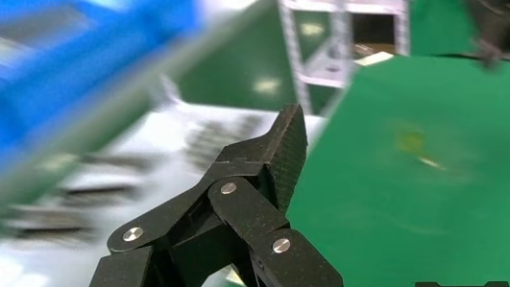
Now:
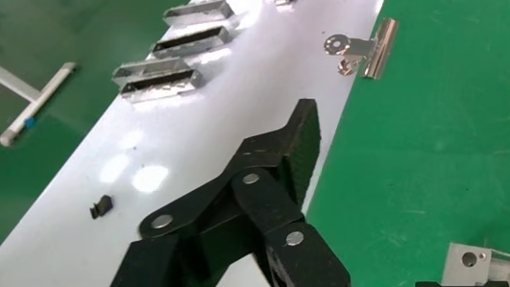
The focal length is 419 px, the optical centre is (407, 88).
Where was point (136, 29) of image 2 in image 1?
hidden
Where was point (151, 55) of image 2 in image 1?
[56, 202]
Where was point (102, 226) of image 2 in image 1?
out of view
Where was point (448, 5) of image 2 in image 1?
[313, 230]
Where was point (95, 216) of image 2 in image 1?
out of view
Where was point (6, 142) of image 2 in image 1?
out of view
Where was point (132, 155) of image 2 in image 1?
out of view
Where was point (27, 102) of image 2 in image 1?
out of view
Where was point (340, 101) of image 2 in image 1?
[217, 284]
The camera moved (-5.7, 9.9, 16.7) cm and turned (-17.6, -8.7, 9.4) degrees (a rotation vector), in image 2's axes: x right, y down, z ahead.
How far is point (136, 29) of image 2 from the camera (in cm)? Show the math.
Same point in image 1: hidden, so can't triangulate
Estimated depth ≈ 238.9 cm
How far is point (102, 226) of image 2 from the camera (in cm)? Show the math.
Same point in image 1: out of view, so can't triangulate
Estimated depth ≈ 49.7 cm
